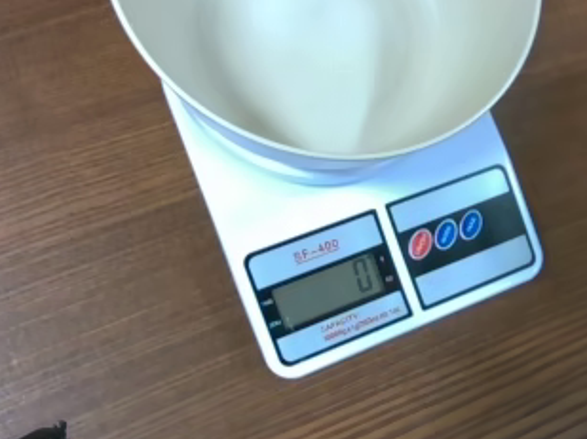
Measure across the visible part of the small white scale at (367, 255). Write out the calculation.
Physical span ≈ 14.9 cm
Edge pixels: (221, 239), (499, 137)
Span in pixels = √((499 - 221)² + (239 - 137)²) = 296 px
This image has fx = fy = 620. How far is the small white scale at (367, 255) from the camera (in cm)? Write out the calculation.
Depth = focal length × physical span / span in pixels = 620 × 14.9 / 296 = 31.2 cm
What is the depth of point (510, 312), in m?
0.329
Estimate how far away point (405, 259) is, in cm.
30.2
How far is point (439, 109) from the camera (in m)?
0.274
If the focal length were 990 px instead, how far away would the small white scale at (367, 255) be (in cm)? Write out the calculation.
Depth = focal length × physical span / span in pixels = 990 × 14.9 / 296 = 49.8 cm
